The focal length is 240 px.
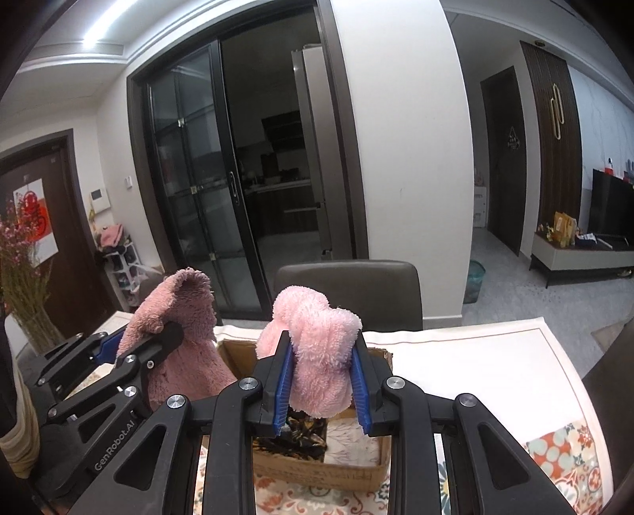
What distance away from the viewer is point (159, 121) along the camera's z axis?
47.92 inches

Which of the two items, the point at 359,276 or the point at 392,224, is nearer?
the point at 359,276

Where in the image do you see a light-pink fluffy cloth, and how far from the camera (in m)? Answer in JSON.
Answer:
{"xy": [317, 341], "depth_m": 0.102}

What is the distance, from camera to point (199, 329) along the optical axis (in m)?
0.148

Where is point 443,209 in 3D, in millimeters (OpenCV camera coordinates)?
(627, -327, 1114)

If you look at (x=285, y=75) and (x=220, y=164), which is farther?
(x=285, y=75)

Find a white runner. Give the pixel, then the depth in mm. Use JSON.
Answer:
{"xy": [476, 357], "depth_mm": 387}

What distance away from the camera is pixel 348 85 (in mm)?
911

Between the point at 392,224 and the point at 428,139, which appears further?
the point at 392,224

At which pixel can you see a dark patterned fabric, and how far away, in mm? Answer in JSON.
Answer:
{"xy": [300, 432], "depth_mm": 285}

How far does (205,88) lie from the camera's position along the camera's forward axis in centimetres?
107.7

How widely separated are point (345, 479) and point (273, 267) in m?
2.446

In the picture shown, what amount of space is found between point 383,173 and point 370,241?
369mm

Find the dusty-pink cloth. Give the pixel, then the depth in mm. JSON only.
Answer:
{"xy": [178, 317], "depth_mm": 134}

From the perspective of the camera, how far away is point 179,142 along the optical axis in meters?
1.281

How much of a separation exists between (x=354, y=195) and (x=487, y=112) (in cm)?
276.1

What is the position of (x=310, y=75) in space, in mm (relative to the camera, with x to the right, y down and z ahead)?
(-59, -1144, 1077)

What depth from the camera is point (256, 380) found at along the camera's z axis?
0.263ft

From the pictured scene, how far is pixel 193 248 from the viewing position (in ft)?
5.523

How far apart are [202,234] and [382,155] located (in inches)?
51.47

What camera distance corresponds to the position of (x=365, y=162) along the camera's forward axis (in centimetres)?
108.9

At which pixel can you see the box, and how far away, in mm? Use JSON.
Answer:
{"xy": [317, 472], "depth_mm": 169}

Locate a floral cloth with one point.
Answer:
[563, 460]
